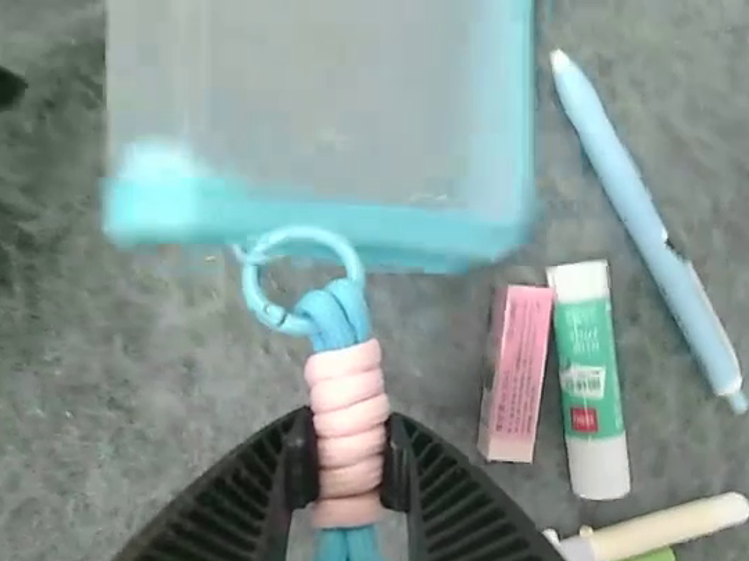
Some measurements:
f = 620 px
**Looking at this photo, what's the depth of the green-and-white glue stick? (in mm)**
210 millimetres

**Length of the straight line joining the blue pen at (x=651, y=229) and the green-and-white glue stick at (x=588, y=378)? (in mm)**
57 millimetres

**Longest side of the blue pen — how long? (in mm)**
149 millimetres

